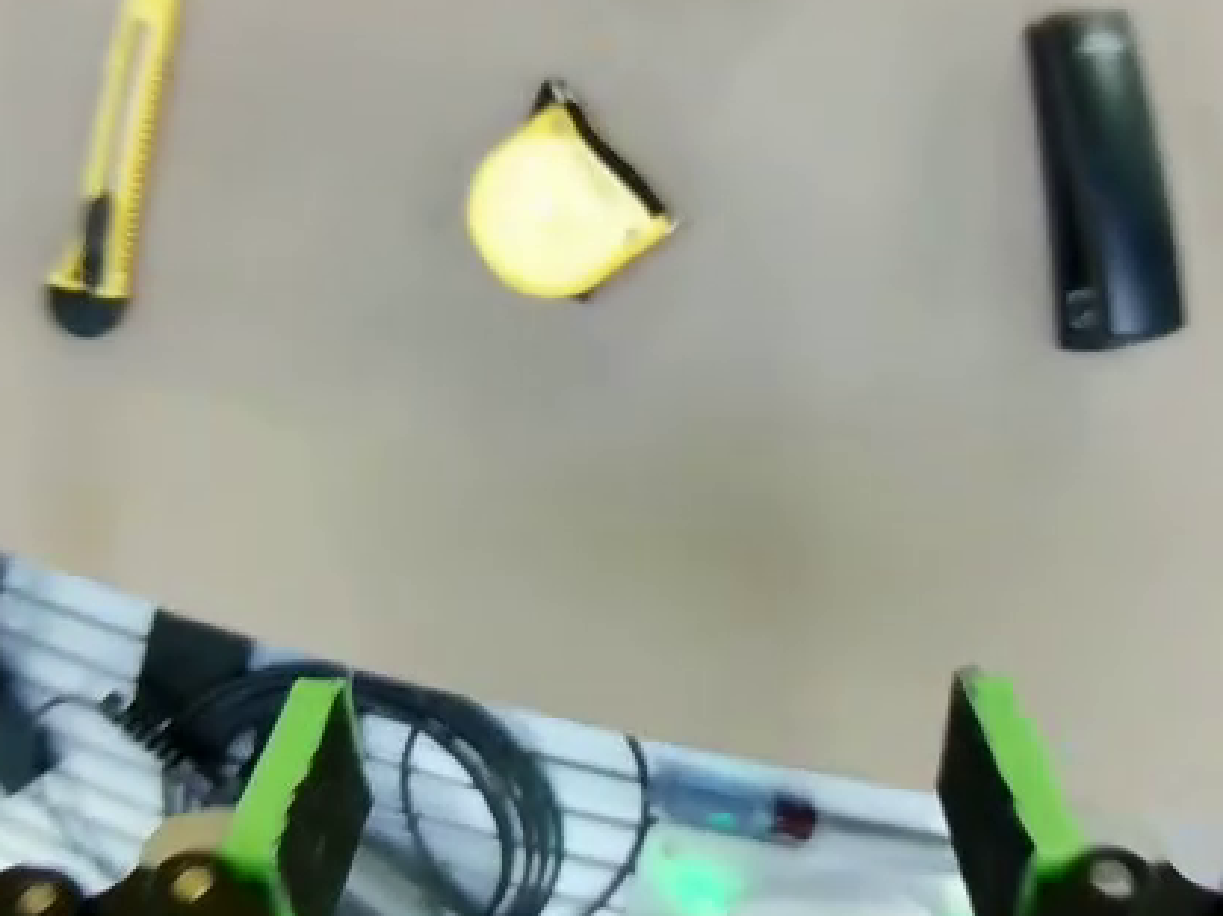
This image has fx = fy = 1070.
Set the gripper width for the tape measure: how wide is it? -> About 58 millimeters, judging by the image.
Quick one: depth of the stapler? -> Close to 317 millimeters.
Tell me the distance between the camera and the knife. -> 384 millimeters from the camera.
Length of the straight line joining the stapler near column 1100, row 175 and the tape measure near column 562, row 208? -> They're about 178 millimeters apart.
